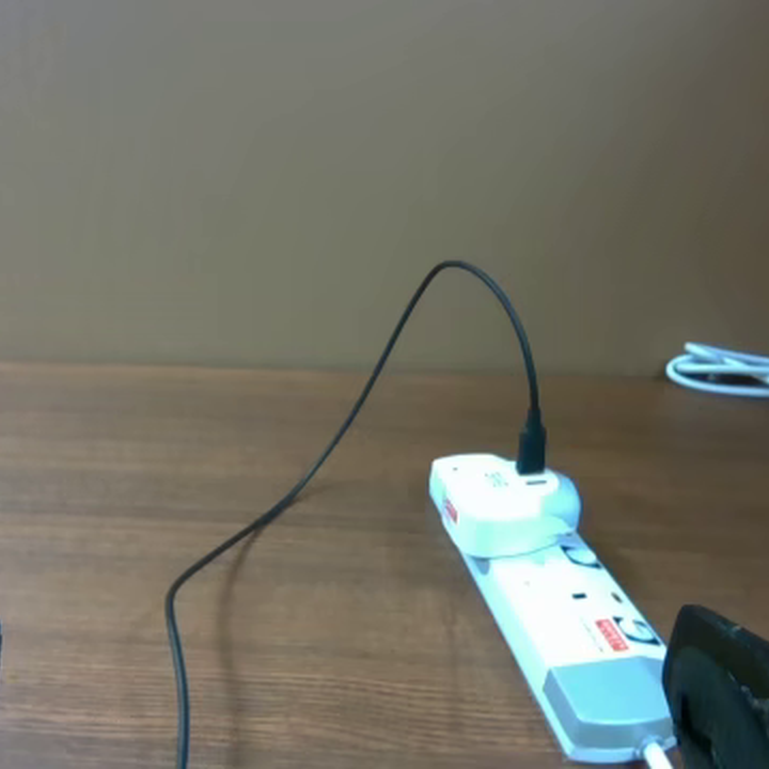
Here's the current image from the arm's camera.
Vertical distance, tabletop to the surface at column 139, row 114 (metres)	0.218
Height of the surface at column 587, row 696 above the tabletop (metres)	0.025
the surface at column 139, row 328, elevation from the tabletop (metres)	0.033
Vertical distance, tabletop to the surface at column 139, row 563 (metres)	0.000
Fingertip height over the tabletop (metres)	0.190
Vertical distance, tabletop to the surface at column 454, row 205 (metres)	0.152
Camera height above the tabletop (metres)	0.262
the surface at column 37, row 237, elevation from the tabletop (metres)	0.116
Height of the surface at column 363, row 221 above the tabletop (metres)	0.136
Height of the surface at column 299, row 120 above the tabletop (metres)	0.217
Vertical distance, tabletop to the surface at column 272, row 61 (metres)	0.260
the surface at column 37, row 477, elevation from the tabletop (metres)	0.000
